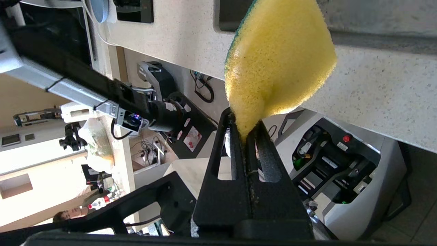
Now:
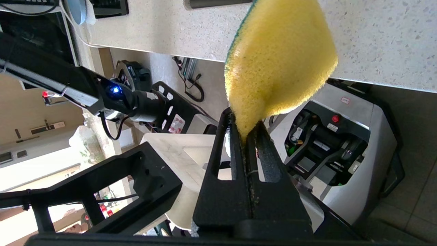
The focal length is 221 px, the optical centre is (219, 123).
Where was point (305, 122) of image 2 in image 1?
[315, 138]
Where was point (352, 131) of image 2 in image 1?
[362, 152]
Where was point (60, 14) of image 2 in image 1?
[81, 9]
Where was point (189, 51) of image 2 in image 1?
[214, 71]
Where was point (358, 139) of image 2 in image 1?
[367, 161]
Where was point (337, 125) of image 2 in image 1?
[347, 145]
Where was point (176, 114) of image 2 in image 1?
[192, 127]
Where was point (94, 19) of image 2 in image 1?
[116, 19]
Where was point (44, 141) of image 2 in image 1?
[51, 127]
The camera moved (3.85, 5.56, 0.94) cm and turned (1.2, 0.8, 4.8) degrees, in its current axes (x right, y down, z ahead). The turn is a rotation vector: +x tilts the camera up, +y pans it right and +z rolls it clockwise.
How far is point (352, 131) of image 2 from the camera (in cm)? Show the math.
Match in image 1: (362, 152)
Lens distortion: small
With the camera's turn undone = (362, 152) rotated by (-1.2, -0.8, -4.8) degrees = (360, 145)
Shift in y = 145 - 131 = 14 px
Pixels from centre = 145 - 123 = 22 px
Depth = (focal length * move down - pixels from centre * move ahead) / shift = (221 * 5.56 - 22 * 0.94) / 14 = (1228.76 - 20.68) / 14 = 1208.08 / 14 = 86.3 cm
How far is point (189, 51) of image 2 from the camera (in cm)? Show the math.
Match in image 1: (214, 71)
Lens distortion: small
With the camera's turn undone = (214, 71) rotated by (-1.2, -0.8, -4.8) degrees = (207, 77)
Shift in y = 77 - 51 = 26 px
Pixels from centre = 77 - 123 = -46 px
Depth = (focal length * move down - pixels from centre * move ahead) / shift = (221 * 5.56 - (-46) * 0.94) / 26 = (1228.76 - (-43.24)) / 26 = 1272 / 26 = 48.9 cm
